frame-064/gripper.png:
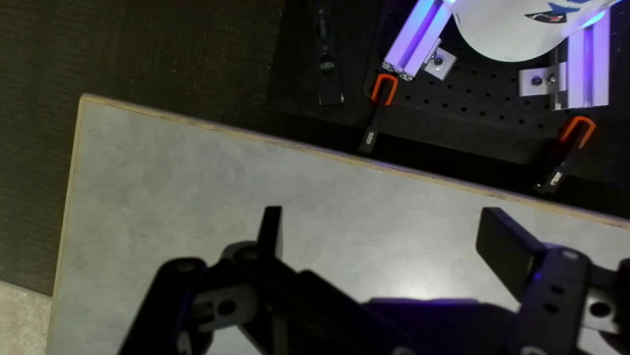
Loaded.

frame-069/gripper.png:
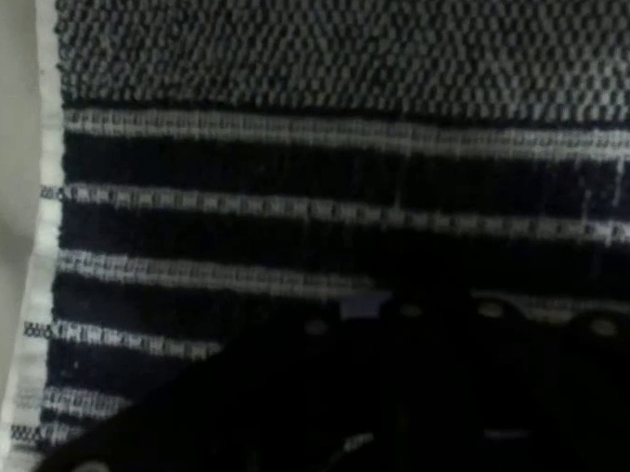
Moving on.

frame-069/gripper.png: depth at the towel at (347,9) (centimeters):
16.1
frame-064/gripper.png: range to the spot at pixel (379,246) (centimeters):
52.5
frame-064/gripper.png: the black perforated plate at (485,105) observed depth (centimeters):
49.4
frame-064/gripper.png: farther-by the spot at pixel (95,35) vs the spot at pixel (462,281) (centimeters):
88.3
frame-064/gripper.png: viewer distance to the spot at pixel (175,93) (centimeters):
137.8
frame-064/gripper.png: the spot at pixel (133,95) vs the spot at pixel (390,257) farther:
spot at pixel (133,95)
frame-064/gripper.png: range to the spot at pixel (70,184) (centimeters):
58.4
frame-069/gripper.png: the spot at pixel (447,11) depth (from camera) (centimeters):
15.8
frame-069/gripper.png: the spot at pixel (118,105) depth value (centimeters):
17.2
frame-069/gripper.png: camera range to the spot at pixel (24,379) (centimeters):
18.6
